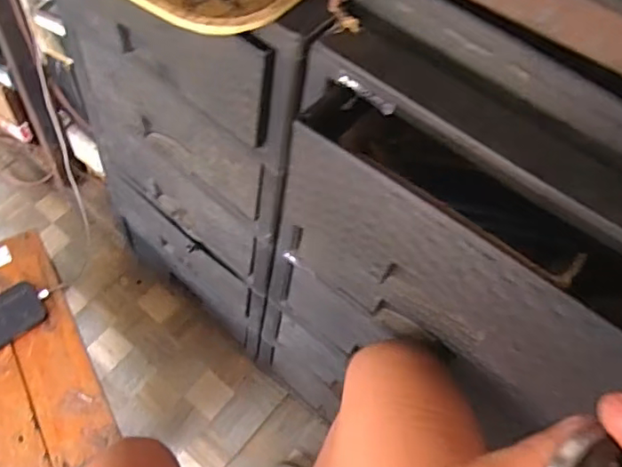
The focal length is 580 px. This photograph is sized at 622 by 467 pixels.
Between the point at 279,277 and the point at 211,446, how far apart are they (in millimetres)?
423

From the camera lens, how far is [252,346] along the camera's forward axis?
104.4cm

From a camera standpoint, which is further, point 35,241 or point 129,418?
point 129,418

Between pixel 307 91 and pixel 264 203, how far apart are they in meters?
0.21

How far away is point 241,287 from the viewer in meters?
0.88

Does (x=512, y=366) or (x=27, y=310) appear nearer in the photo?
(x=512, y=366)

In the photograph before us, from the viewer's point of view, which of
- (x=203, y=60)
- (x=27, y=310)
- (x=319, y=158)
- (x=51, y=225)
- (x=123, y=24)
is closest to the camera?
(x=319, y=158)

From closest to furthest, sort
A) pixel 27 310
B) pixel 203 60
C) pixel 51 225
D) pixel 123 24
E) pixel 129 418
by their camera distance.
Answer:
pixel 203 60 → pixel 123 24 → pixel 27 310 → pixel 129 418 → pixel 51 225

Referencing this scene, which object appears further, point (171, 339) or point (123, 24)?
point (171, 339)

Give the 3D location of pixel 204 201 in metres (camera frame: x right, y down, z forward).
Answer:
(-0.147, -0.044, 0.776)

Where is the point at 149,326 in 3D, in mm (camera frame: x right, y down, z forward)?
(-323, 185, 1122)

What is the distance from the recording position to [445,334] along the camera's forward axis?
58.2 centimetres

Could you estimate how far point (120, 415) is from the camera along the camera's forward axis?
102.7cm

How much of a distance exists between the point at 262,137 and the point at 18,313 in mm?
550

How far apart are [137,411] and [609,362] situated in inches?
33.46

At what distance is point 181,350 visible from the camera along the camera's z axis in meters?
1.10

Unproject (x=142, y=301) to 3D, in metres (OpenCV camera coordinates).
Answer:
(-0.347, 0.139, 1.150)

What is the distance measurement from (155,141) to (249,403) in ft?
1.77

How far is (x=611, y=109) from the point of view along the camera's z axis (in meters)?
0.39

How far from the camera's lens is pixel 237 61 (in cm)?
48.7

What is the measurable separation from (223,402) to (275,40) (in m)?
0.77

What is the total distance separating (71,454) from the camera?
0.77m

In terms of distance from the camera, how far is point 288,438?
1.05m
